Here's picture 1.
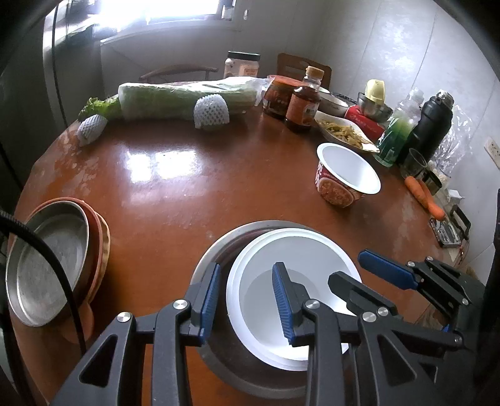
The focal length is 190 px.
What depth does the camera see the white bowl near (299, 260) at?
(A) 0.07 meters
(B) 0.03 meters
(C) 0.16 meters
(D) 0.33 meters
C
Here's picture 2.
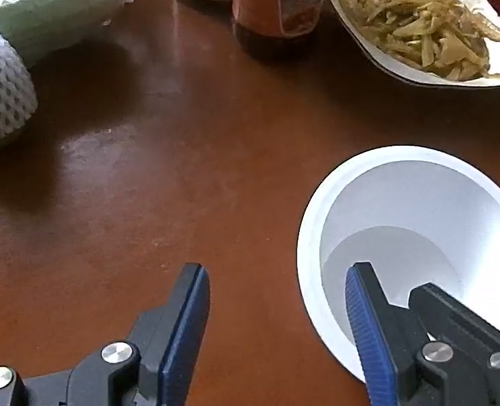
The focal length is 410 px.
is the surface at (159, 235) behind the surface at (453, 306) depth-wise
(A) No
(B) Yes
B
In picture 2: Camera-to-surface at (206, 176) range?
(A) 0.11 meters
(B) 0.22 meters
B
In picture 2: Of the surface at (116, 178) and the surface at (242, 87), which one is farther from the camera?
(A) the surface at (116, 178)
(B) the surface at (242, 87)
B
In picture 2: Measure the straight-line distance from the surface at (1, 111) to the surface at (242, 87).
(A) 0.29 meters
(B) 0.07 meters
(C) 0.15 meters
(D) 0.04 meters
C
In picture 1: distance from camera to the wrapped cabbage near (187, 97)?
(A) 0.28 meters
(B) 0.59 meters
A
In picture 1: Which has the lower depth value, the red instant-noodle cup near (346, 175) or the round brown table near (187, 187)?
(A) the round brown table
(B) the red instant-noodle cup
A
